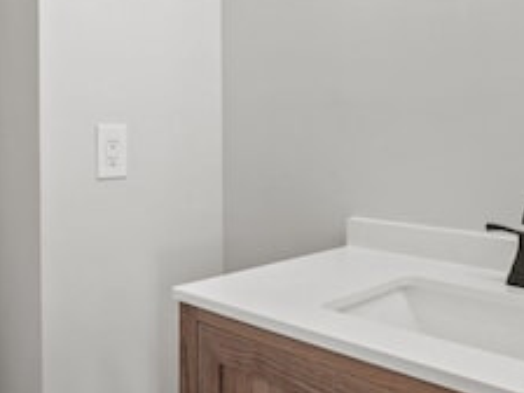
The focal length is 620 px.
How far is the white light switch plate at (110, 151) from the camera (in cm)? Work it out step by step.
Edge pixels: (112, 123), (111, 180)
Real size: about 13.0 cm
Apparent size = sqrt((112 - 111)^2 + (180 - 123)^2) = 57 px
Distance = focal length * real size / apparent size = 620 * 13.0 / 57 = 141.4 cm
